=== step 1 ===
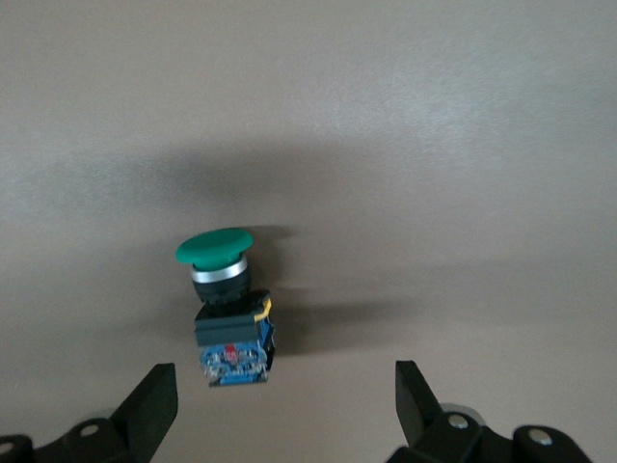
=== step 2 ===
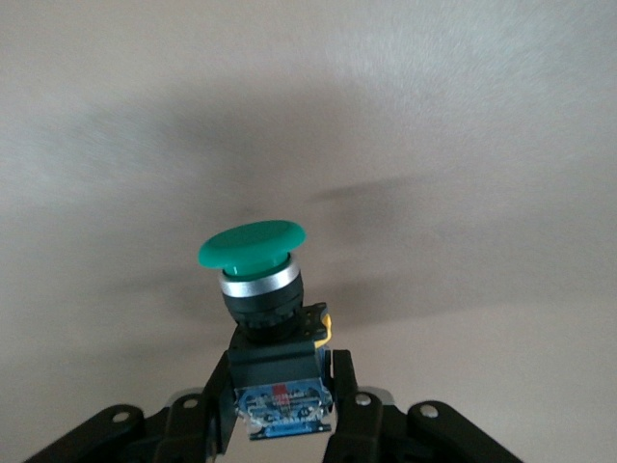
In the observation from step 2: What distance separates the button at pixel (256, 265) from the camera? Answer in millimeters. 128
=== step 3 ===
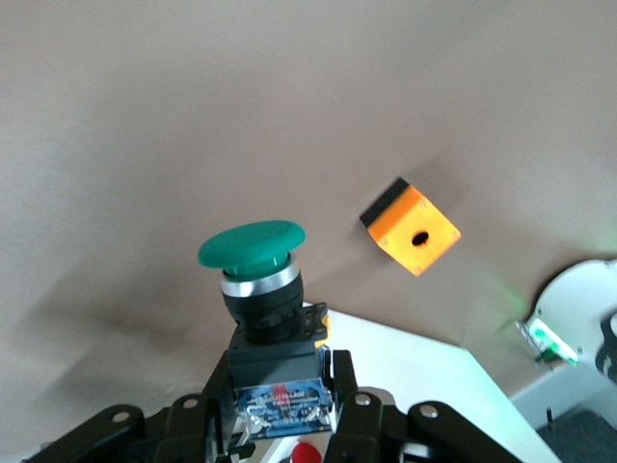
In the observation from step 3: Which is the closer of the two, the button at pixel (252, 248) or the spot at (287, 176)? button at pixel (252, 248)
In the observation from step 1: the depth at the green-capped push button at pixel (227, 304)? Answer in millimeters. 193
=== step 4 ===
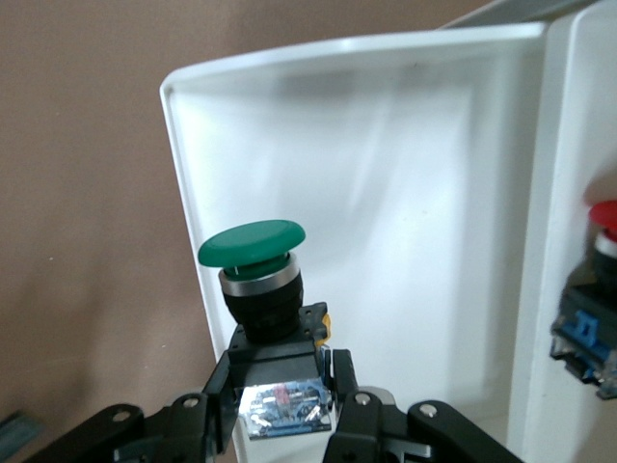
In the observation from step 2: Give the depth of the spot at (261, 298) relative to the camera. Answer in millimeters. 127
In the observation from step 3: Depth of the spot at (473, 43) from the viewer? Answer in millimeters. 385
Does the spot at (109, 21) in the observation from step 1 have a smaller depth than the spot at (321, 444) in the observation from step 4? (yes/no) Yes
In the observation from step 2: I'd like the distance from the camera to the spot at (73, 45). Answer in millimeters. 169
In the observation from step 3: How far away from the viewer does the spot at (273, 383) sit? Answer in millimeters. 135
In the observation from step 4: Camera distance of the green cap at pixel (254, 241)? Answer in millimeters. 129
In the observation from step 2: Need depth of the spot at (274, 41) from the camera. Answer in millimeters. 162
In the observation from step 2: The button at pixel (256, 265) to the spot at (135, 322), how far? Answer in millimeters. 134
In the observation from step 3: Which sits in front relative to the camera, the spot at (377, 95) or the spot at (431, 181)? spot at (377, 95)
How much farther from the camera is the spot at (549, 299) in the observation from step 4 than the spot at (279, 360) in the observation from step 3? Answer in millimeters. 118
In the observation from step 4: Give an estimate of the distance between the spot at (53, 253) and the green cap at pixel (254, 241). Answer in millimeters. 224
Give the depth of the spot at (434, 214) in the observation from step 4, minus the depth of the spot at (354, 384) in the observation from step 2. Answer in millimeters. 135
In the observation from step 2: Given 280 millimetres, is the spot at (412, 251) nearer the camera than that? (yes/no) Yes
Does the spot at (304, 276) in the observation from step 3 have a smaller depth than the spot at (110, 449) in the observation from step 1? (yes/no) No
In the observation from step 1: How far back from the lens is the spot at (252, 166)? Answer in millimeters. 200
